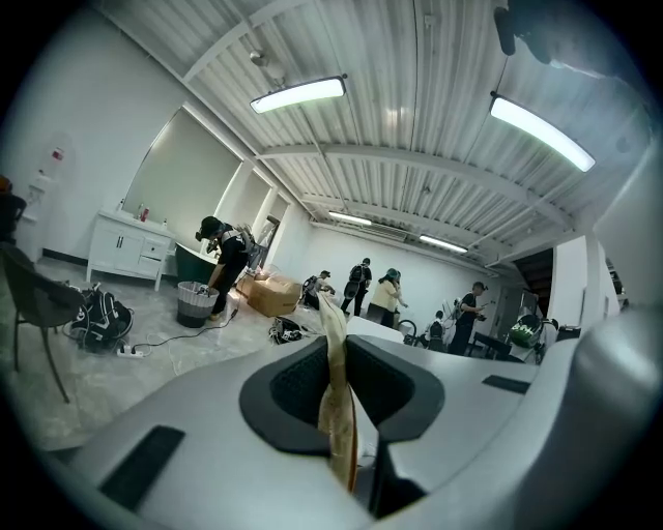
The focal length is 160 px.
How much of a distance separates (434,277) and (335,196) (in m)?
3.58

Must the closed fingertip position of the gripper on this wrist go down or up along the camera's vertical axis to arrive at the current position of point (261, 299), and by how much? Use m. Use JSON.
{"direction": "down", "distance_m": 0.607}

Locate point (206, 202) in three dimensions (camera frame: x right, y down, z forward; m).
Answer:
(-2.251, -1.049, 2.232)

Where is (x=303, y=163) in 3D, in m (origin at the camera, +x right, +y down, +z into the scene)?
(-0.615, -1.974, 2.806)

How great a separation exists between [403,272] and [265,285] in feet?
11.94

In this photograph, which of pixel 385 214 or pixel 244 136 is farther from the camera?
pixel 385 214

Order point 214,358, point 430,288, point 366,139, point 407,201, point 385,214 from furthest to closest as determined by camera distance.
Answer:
point 430,288, point 385,214, point 407,201, point 366,139, point 214,358

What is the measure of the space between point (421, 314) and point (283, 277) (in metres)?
3.80

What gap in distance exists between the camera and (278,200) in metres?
3.93

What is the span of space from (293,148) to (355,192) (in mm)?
1573

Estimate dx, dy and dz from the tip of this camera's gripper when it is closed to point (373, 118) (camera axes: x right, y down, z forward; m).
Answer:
(0.461, -1.748, 1.330)

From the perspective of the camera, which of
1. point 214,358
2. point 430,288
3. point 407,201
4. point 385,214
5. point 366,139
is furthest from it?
point 430,288

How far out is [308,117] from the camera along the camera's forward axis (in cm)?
167.5

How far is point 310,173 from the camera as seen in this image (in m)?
3.11

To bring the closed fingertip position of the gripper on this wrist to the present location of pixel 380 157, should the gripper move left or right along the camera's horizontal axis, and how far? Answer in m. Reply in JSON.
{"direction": "right", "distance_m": 0.616}

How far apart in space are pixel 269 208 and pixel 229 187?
45.71 inches

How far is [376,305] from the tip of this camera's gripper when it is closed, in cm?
276.7

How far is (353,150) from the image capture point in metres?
1.94

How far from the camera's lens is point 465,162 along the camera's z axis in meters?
1.43

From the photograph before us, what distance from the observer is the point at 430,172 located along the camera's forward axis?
1.92m

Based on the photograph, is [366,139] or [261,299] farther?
[261,299]

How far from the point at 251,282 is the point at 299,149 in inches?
100.89

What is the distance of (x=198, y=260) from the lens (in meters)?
1.79

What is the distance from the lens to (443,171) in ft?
5.12

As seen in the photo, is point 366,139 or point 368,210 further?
point 368,210

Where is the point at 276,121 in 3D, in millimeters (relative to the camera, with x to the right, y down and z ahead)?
(-885, -2151, 1846)

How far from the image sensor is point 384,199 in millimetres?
3143
